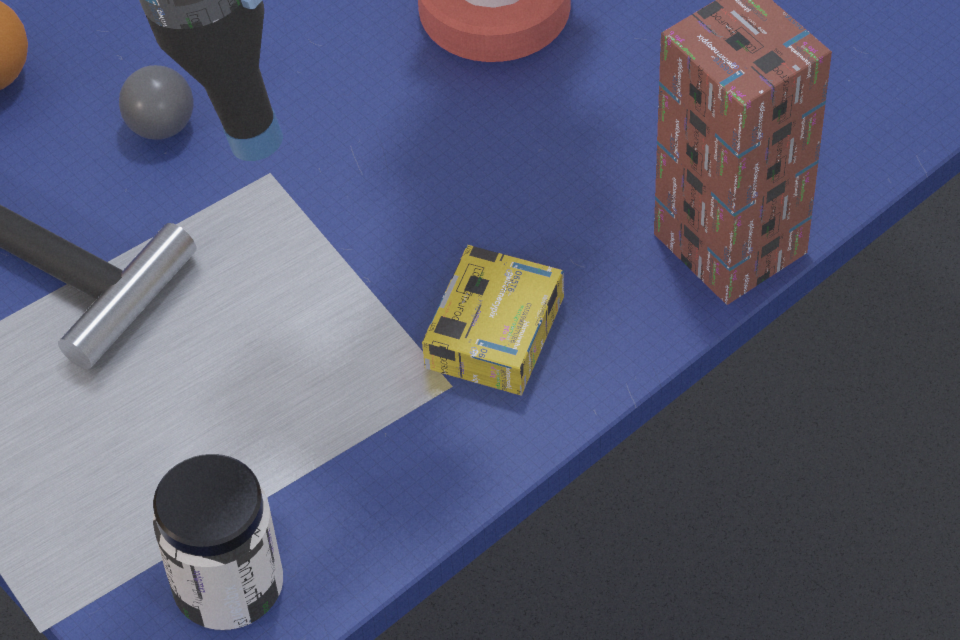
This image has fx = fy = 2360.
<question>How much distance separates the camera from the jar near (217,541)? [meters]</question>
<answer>1.32</answer>
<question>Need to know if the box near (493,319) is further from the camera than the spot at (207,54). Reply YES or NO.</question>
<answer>YES.</answer>
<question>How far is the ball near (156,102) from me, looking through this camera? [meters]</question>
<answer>1.58</answer>
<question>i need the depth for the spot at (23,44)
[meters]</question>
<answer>1.63</answer>
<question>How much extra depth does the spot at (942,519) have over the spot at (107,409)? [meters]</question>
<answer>0.68</answer>
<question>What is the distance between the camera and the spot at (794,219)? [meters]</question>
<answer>1.50</answer>
